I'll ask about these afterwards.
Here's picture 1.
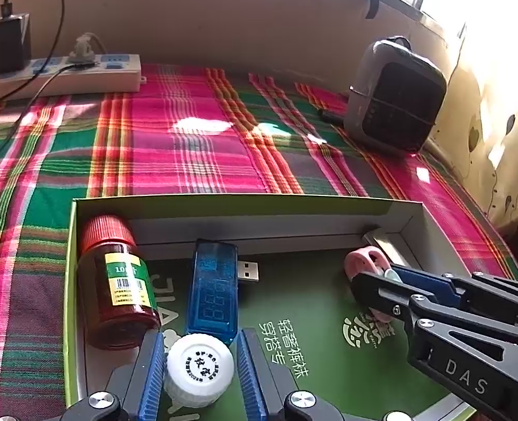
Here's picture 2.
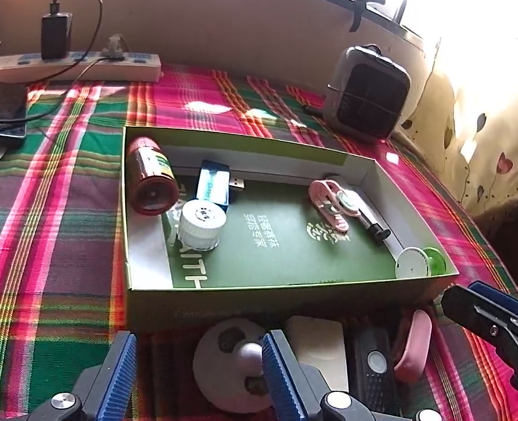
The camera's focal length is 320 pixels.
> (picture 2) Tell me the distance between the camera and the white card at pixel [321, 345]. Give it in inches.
Roughly 5.7 inches.
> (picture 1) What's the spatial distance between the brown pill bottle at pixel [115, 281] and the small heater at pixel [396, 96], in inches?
Roughly 13.7 inches.
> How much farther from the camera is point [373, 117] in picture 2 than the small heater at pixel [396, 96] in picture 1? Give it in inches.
4.3 inches.
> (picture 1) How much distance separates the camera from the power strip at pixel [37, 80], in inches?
Roughly 10.1 inches.
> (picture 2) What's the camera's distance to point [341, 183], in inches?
Roughly 11.8 inches.
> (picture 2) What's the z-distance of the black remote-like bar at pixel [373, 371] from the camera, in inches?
Roughly 5.5 inches.
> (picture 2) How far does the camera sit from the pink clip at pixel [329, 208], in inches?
Roughly 10.4 inches.
